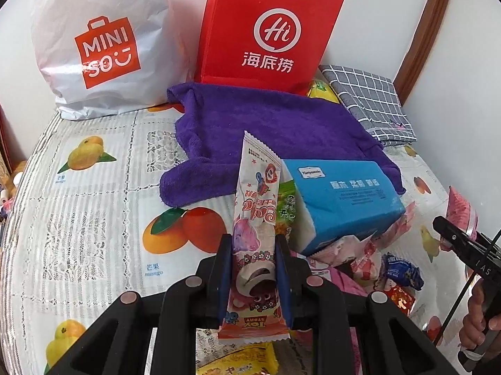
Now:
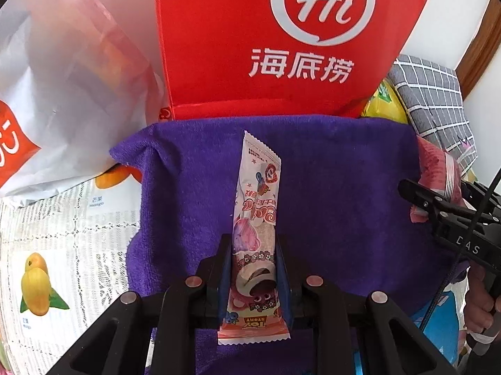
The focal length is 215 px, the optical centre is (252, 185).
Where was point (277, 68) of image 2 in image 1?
[255, 62]
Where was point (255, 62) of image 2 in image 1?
[245, 58]
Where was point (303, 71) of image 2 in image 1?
[267, 65]
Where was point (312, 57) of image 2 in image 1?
[271, 58]
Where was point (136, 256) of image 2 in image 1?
[185, 118]
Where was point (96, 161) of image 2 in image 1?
[156, 93]
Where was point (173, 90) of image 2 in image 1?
[206, 65]
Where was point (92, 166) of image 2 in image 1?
[152, 96]
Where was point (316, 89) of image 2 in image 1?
[274, 75]
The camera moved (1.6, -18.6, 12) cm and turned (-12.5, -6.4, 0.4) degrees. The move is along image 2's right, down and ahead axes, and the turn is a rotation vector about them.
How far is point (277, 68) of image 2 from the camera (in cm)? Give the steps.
In image 1: (255, 62)
Lens distortion: too large to triangulate
Depth by eye: about 15.3 cm
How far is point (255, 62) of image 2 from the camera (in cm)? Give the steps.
In image 1: (245, 58)
Lens distortion: too large to triangulate
Depth by eye: about 14.5 cm
